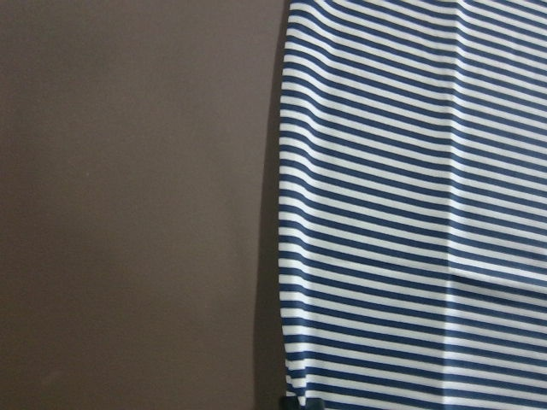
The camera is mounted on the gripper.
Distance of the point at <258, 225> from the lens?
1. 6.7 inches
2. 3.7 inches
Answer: 1
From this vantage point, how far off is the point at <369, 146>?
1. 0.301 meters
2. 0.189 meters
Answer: 2
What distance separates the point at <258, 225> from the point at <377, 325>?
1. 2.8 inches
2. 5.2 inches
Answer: 1
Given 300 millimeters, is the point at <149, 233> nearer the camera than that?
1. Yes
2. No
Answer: 1
